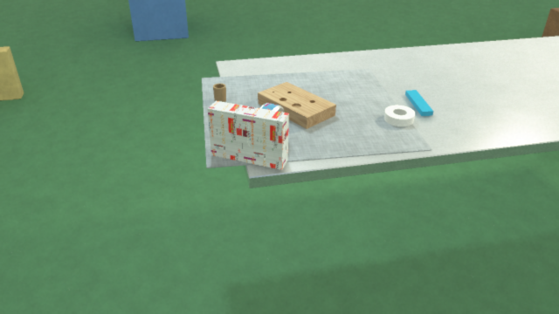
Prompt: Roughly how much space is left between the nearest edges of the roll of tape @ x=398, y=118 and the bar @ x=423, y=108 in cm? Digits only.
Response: 2.8

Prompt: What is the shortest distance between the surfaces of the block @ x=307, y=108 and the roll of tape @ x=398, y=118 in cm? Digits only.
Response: 11.1

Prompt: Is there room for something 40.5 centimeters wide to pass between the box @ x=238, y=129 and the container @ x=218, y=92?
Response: no

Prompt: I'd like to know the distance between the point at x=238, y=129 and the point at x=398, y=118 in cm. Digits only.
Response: 37.5

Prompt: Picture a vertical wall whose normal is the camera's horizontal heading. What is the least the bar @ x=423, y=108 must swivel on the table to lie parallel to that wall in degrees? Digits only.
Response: 83

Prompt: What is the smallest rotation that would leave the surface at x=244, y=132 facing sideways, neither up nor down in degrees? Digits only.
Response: 0

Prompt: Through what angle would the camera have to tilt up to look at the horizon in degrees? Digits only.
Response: 33

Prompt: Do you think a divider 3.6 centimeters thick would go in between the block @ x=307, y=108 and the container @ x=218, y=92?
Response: yes

